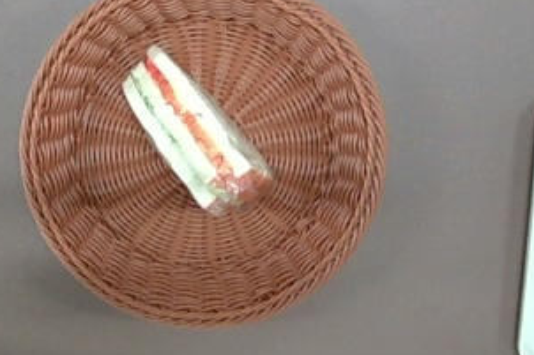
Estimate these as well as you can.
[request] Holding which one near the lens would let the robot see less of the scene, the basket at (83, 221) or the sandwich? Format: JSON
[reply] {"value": "the basket"}
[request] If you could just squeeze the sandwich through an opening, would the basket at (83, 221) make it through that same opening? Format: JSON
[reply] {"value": "no"}
